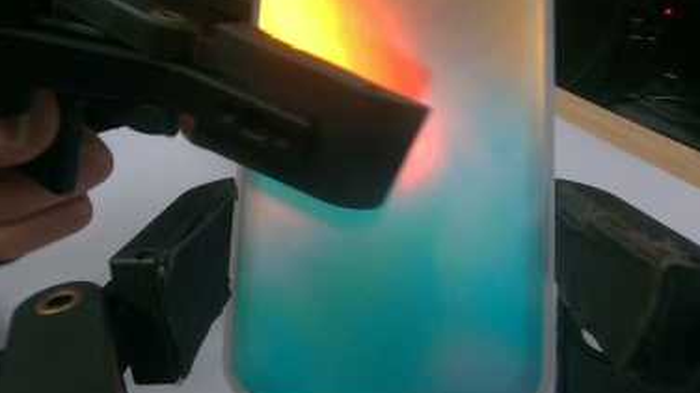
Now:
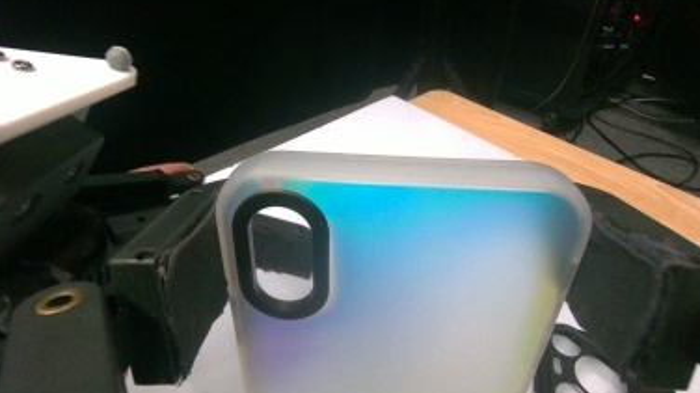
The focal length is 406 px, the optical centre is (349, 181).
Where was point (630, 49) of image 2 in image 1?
[657, 42]
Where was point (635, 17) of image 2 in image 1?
[667, 10]
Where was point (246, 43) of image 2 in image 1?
out of view
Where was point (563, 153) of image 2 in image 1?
[592, 116]
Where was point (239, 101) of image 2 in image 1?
hidden
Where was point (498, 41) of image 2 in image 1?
hidden
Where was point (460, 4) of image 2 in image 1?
out of view
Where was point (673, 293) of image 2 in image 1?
on the gripper
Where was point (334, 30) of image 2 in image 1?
out of view
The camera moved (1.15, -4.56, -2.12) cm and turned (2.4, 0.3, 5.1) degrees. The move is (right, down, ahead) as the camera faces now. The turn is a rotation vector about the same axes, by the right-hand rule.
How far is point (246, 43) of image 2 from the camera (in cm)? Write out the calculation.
Match in image 1: out of view, so can't triangulate
Depth by eye: about 114.3 cm
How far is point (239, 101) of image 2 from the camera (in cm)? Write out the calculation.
Match in image 1: hidden, so can't triangulate
Depth by eye: about 122.4 cm
